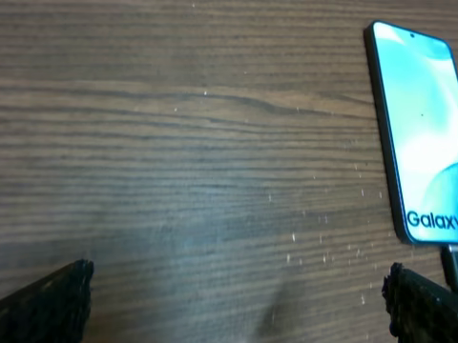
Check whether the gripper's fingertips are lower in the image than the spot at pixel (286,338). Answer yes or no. No.
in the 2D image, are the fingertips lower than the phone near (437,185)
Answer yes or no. Yes.
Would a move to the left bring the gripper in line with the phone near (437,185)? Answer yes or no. No.
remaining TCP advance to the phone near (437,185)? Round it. ~10 cm.
